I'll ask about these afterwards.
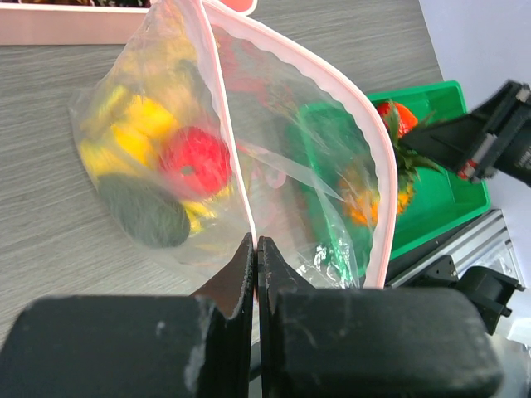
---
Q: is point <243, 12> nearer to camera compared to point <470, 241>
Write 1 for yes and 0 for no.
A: 1
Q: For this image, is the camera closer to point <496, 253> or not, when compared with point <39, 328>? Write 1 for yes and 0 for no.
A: 0
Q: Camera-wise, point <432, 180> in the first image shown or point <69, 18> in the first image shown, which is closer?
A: The nearer one is point <69, 18> in the first image shown.
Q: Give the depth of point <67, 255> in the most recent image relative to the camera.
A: It's about 35.3 cm away.
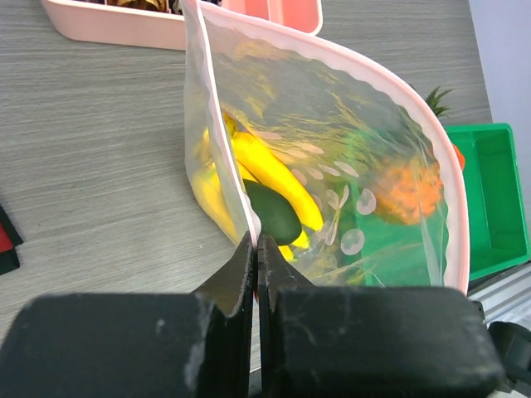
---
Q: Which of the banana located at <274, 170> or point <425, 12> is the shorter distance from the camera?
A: Should be the banana located at <274, 170>.
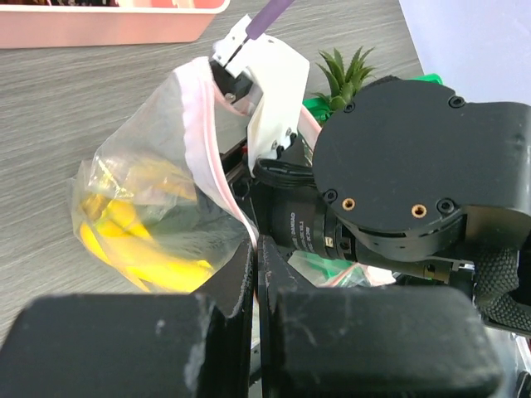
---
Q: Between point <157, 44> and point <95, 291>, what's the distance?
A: 30.6 cm or so.
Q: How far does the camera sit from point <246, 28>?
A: The camera is 16.0 cm from point <246, 28>.
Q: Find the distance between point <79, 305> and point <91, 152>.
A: My estimate is 37.7 cm.
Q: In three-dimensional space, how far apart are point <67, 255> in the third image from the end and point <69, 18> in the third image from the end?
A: That's roughly 24.3 cm.
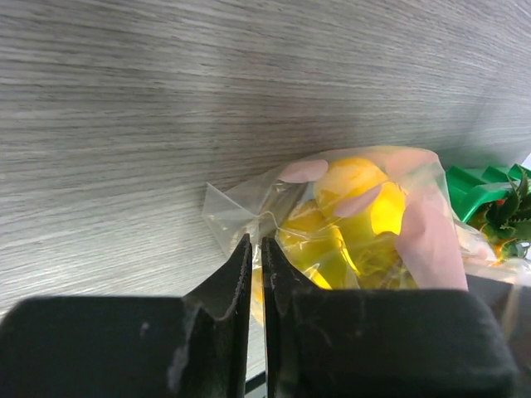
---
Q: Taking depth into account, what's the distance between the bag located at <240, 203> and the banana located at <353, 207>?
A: They're about 5.8 cm apart.
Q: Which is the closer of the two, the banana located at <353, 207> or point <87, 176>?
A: Point <87, 176> is the nearer one.
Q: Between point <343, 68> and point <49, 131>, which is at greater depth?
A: I'd go with point <343, 68>.
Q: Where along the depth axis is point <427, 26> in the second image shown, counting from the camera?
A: Its depth is about 59.8 cm.
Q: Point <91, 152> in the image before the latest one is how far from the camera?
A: Roughly 36.1 cm.
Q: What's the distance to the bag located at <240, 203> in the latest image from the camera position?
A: It's about 17.3 cm away.
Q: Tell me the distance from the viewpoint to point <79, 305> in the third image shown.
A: That's 3.3 cm.
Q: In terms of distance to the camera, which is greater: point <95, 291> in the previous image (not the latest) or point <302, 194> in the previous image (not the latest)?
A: The farther one is point <95, 291> in the previous image (not the latest).
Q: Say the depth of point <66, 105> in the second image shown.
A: The depth is 35.3 cm.
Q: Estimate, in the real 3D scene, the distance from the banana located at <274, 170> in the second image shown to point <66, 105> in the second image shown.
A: It comes to 26.0 cm.
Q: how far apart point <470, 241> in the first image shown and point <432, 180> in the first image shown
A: About 16.1 cm apart.
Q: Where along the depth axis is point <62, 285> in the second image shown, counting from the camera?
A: 34.1 cm.
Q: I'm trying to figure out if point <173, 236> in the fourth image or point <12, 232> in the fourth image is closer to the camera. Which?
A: Point <12, 232> in the fourth image is in front.
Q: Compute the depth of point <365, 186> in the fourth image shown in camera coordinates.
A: The depth is 15.7 cm.
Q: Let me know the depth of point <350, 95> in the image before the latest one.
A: Looks like 41.3 cm.
